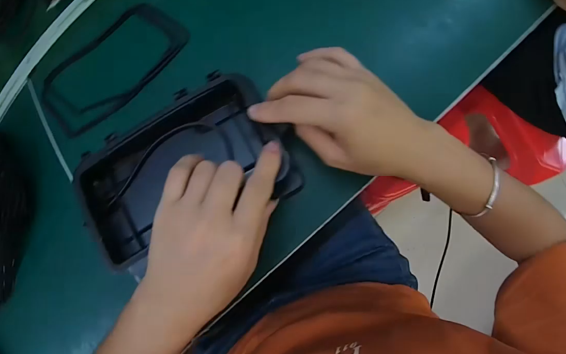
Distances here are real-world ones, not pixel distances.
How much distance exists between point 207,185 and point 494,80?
0.624 meters

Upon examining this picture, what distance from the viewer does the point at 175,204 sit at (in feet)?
0.674

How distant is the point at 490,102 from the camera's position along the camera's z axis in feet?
1.902

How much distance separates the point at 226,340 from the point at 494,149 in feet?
3.396

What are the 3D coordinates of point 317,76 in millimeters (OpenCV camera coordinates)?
(24, -74, 223)

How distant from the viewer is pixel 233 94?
272 millimetres

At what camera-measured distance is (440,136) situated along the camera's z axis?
9.30 inches

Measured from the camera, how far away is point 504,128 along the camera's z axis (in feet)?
1.952

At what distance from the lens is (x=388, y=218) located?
0.977 metres

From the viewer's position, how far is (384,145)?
8.77 inches

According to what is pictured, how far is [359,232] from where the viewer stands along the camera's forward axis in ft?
1.540

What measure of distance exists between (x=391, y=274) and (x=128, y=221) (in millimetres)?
373

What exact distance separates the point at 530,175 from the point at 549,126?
0.137 m

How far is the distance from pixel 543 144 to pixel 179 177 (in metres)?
0.711

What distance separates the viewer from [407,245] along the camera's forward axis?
99.6 cm

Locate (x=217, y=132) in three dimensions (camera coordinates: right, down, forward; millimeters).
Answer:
(-59, -40, 279)

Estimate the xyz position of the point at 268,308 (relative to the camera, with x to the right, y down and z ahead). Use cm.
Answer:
(-2.5, 19.0, 43.5)
